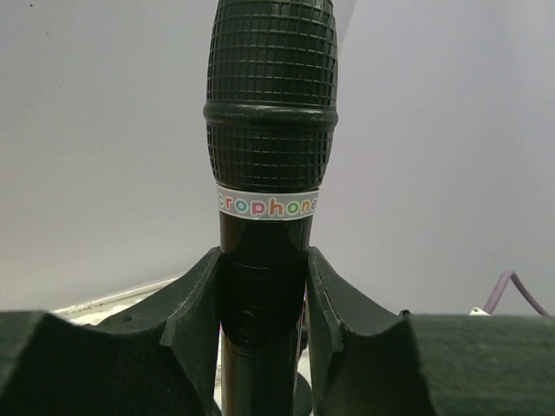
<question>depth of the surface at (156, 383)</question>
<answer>2.5 inches</answer>
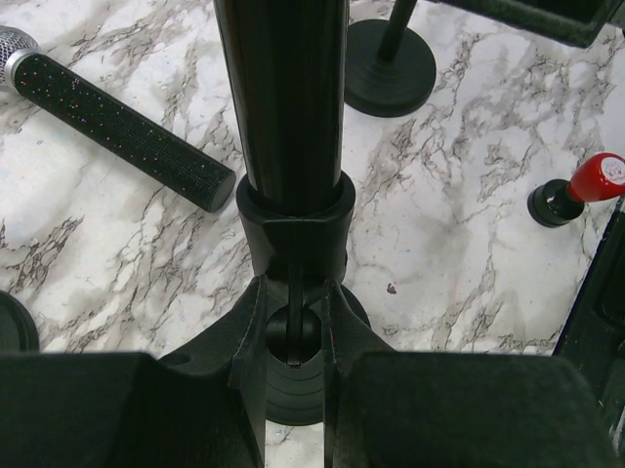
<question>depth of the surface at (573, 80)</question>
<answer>16.1 inches</answer>
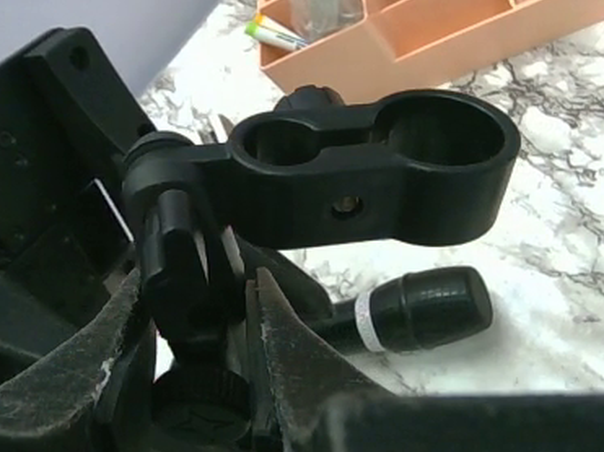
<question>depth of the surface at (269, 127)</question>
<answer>4.8 inches</answer>
